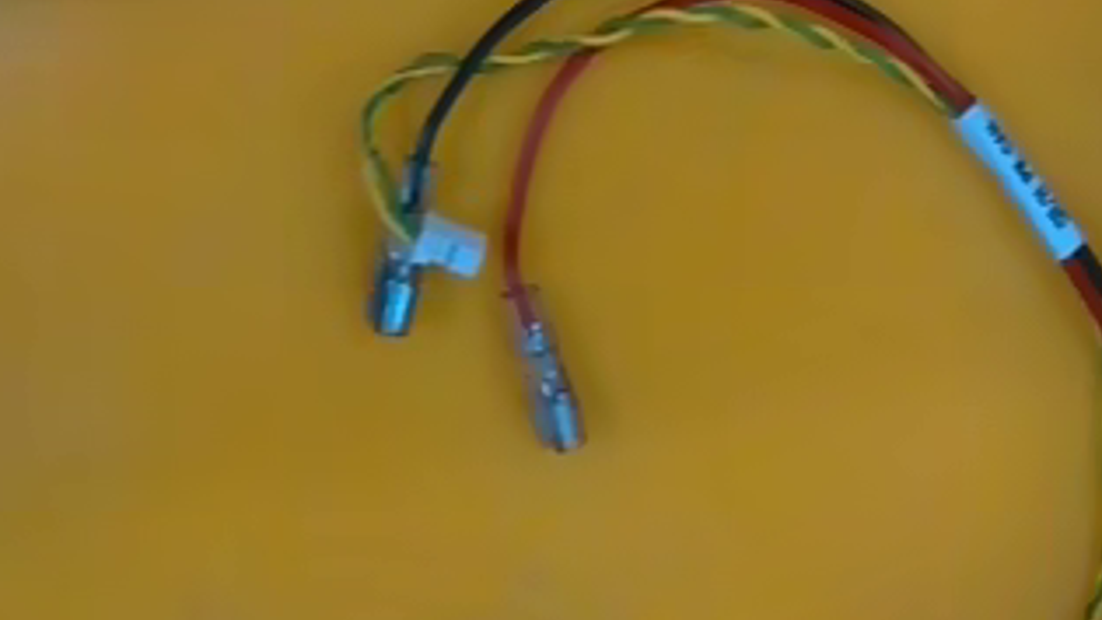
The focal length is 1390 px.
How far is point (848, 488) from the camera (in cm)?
19.5
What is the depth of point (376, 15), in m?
0.166
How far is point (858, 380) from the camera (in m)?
0.188
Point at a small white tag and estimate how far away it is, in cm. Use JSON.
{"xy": [1033, 197], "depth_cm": 17.6}
